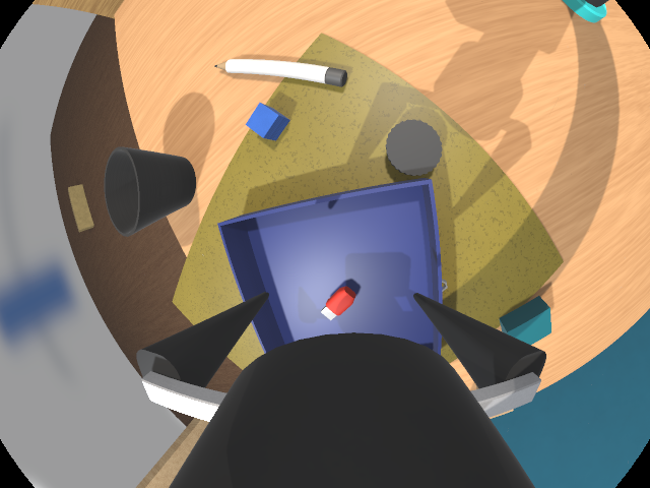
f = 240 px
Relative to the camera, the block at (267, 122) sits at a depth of 17.1 centimetres.
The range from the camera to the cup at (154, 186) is 17.3 centimetres.
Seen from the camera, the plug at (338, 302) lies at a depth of 20.8 centimetres.
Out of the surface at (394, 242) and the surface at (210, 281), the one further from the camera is the surface at (210, 281).
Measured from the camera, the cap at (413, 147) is 14.7 centimetres away.
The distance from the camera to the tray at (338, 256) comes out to 21.1 centimetres.
